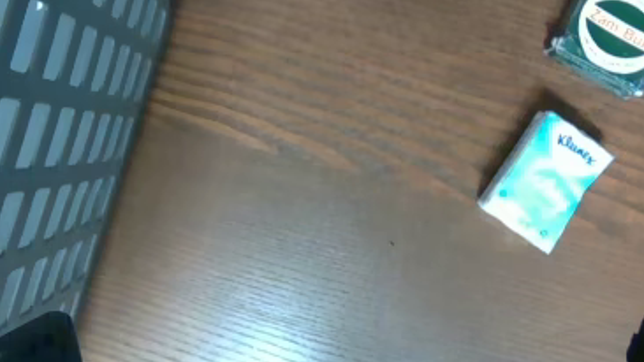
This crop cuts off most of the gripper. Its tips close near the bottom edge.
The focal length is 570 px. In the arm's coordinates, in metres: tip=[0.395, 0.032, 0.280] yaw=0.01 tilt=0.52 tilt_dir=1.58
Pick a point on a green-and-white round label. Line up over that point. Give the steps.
Green-and-white round label: pixel (623, 20)
Where the gripper would land: (348, 224)
Gap right in the image ≈ 0.172 m
Gap up in the image ≈ 0.131 m
Image right, in the arm's axes = (cos(yaw), sin(yaw)) = (cos(0.01), sin(0.01)) = (1.000, 0.010)
Image up, in the arm's axes = (-sin(yaw), cos(yaw)) = (-0.010, 1.000)
Move = gap right × image right + gap up × image up = 0.172 × (1.000, 0.010) + 0.131 × (-0.010, 1.000) = (0.171, 0.133) m
Goal = tip + move = (0.395, 0.032) + (0.171, 0.133) = (0.566, 0.165) m
Distance to move = √(0.171² + 0.133²) = 0.217 m
Lined up before the move (within 0.02 m)? 0.217 ≥ 0.02, so no
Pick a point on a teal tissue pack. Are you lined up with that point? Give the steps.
Teal tissue pack: pixel (558, 162)
Where the gripper would land: (348, 224)
Gap right in the image ≈ 0.127 m
Gap up in the image ≈ 0.041 m
Image right, in the arm's axes = (cos(yaw), sin(yaw)) = (cos(0.01), sin(0.01)) = (1.000, 0.010)
Image up, in the arm's axes = (-sin(yaw), cos(yaw)) = (-0.010, 1.000)
Move = gap right × image right + gap up × image up = 0.127 × (1.000, 0.010) + 0.041 × (-0.010, 1.000) = (0.127, 0.042) m
Goal = tip + move = (0.395, 0.032) + (0.127, 0.042) = (0.522, 0.074) m
Distance to move = √(0.127² + 0.042²) = 0.134 m
Lined up (within 0.02 m)? 0.134 ≥ 0.02, so no
